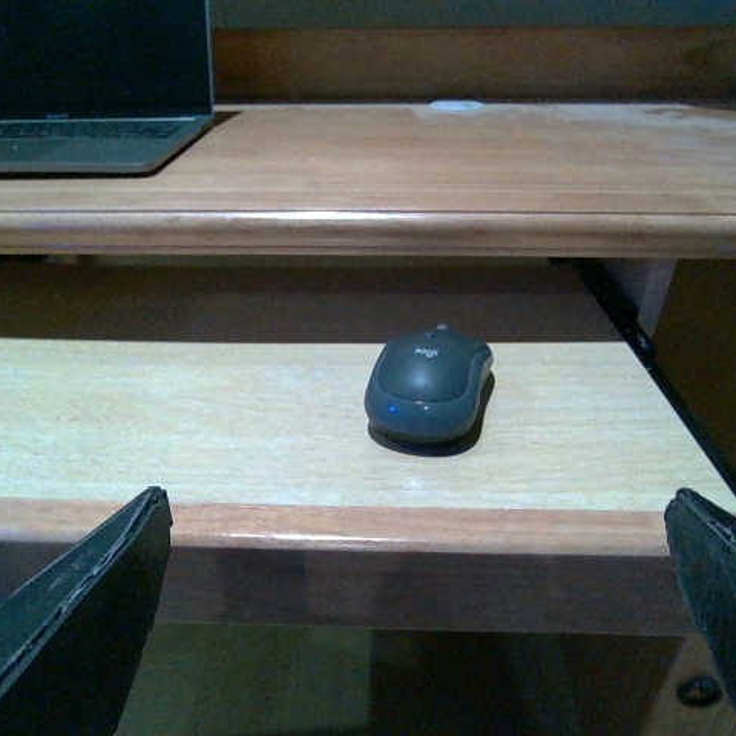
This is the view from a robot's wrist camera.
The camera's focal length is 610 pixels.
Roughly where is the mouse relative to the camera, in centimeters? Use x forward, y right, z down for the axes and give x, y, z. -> 28.2, 3.0, 0.1
